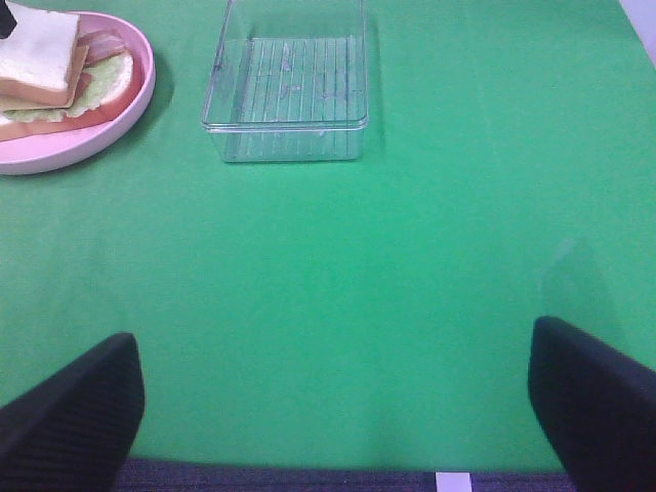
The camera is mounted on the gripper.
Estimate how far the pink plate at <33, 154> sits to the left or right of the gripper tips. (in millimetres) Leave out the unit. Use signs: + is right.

-248

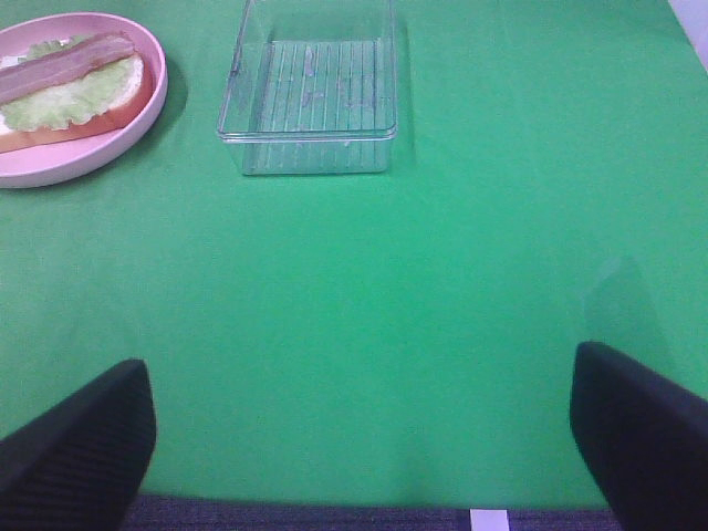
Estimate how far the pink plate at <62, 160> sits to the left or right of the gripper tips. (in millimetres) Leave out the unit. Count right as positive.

-227

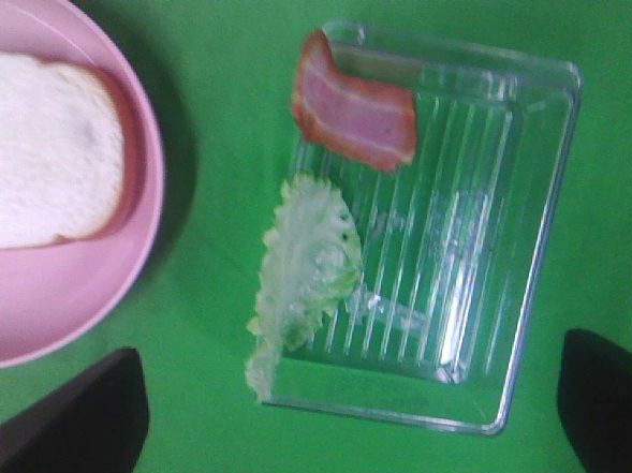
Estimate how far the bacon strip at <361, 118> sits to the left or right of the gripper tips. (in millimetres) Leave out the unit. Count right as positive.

14

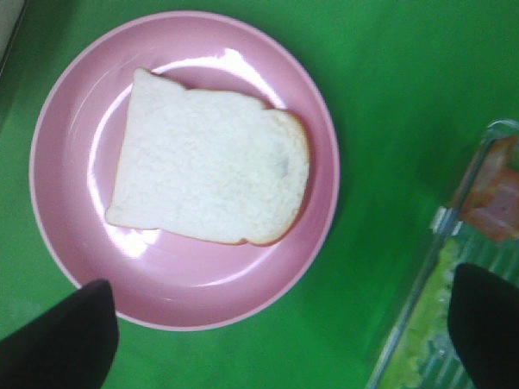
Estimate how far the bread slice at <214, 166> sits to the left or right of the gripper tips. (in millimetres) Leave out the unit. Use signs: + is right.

-36

